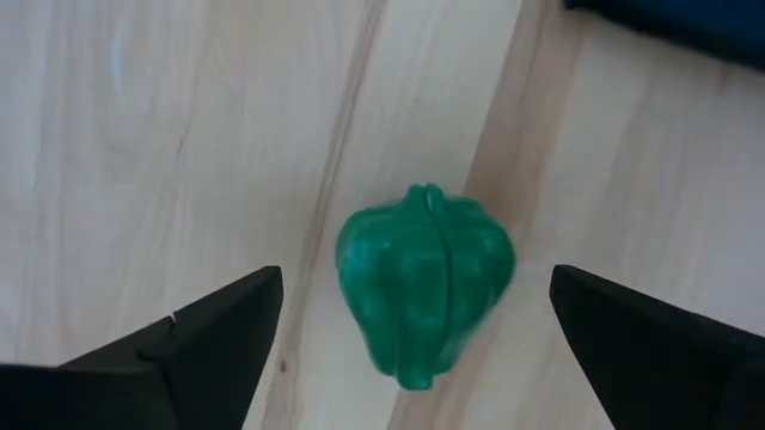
- depth of the dark green rounded toy pepper at x=426, y=283
Give it in cm. A rough figure will do. Just the number.
= 11
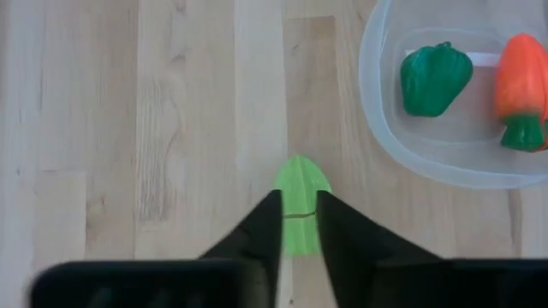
- depth of the orange carrot at x=522, y=81
Give it in cm. A rough figure will do. Just the number.
= 21
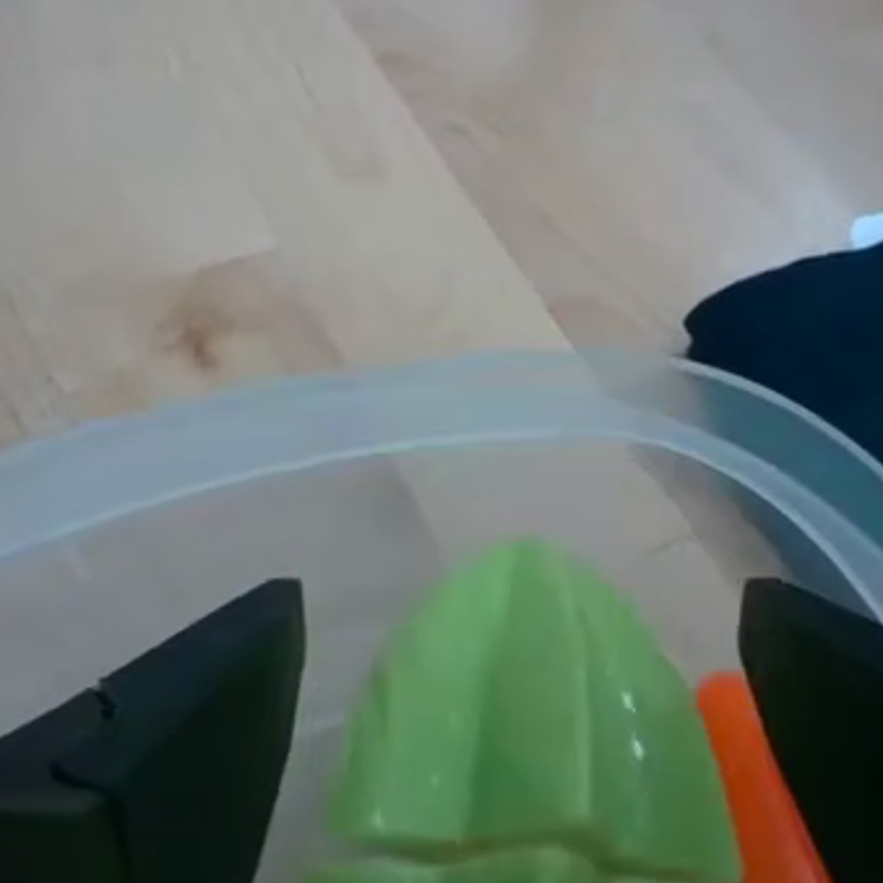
- depth of the orange carrot at x=759, y=780
Give it in cm. A rough figure will do. Just the number.
= 11
